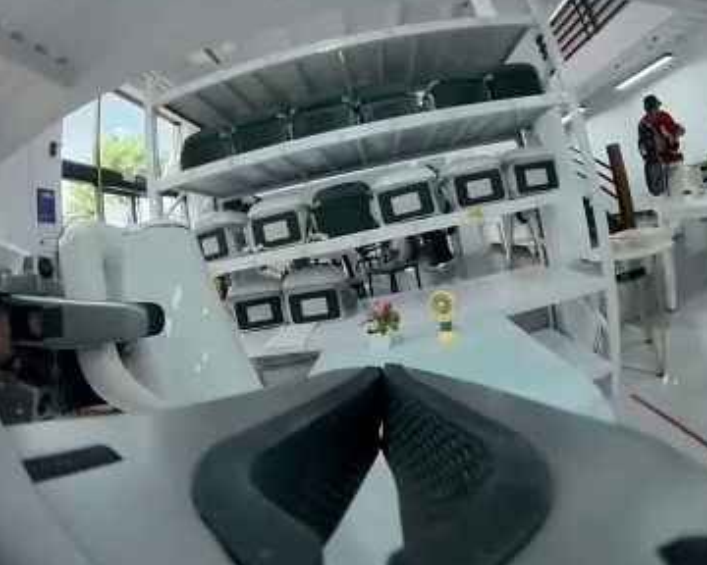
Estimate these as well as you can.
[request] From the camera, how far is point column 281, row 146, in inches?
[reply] That's 44.9 inches.
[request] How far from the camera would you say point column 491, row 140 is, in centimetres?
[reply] Somewhere near 152.4 centimetres.
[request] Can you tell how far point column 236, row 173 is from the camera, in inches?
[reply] The camera is 54.1 inches from point column 236, row 173.
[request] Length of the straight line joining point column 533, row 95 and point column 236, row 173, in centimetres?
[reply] approx 151.0 centimetres
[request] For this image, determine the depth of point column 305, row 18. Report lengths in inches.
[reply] I'd say 64.4 inches.
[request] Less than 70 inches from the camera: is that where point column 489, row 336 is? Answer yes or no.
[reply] Yes
